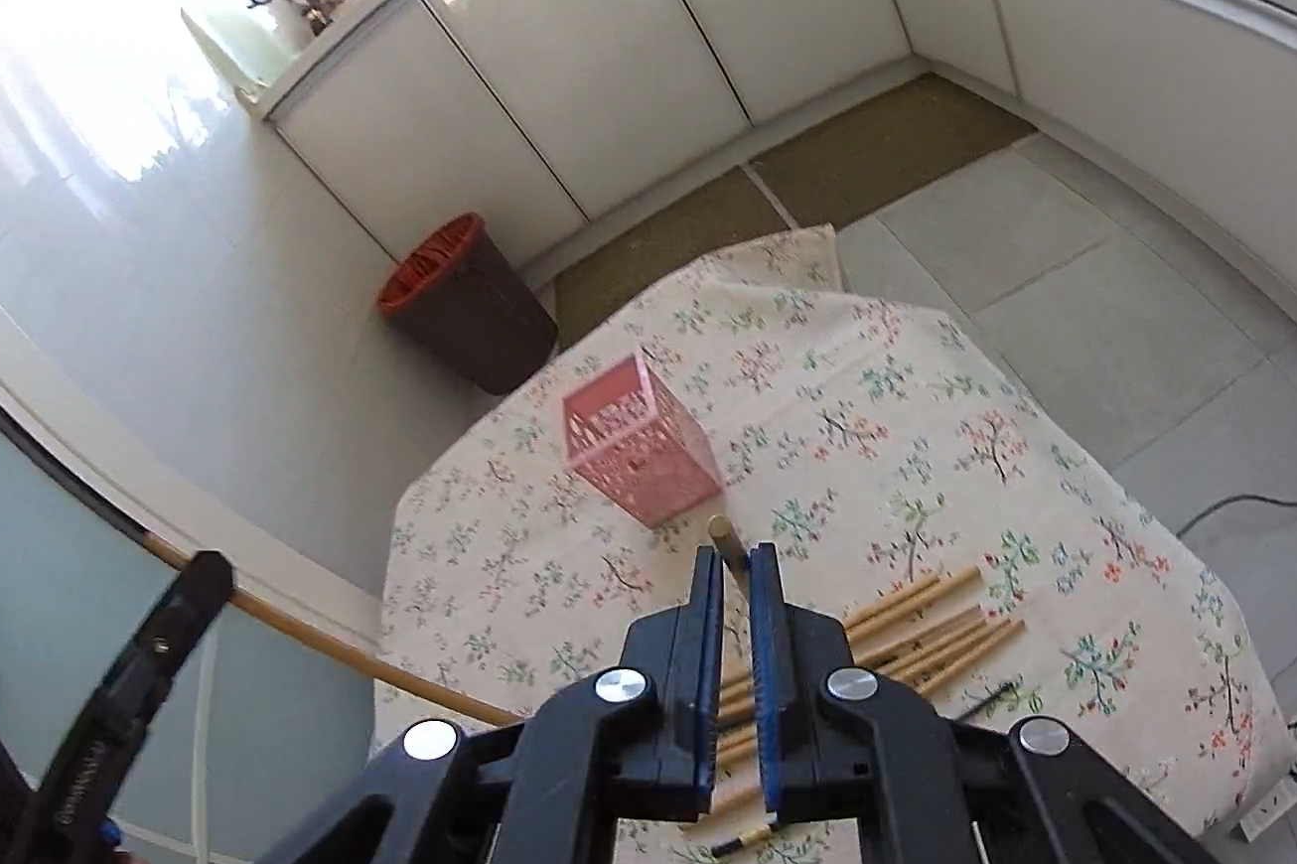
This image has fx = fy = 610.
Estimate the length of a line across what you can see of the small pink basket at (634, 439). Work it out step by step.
Actual size: about 11.7 cm
Edge pixels: (591, 381), (678, 513)
Apparent size = sqrt((678 - 591)^2 + (513 - 381)^2) = 158 px
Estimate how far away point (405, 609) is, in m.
0.545
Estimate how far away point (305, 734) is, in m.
0.416
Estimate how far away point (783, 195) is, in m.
1.143
